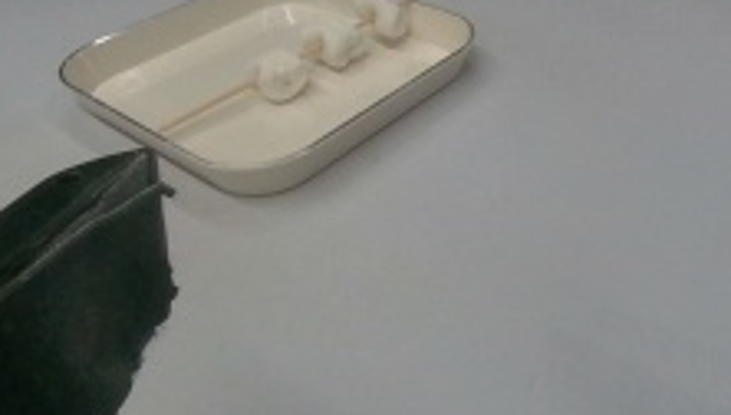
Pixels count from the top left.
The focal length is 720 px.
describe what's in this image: A cream tray with a dark rim sits on a pale grey surface holding a thin stick and white puffy lumps, with a dark, ragged-edged gripper finger at the lower left.
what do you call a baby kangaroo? a joey
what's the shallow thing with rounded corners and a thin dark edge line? It's a cream-coloured tray.
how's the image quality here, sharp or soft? It's soft and a bit blurry, with fairly dim, flat lighting.
The marshmallows @ (330, 44) or the tray @ (393, 97): which one is farther away from the camera? Reply in plain English. The marshmallows, it's more distant.
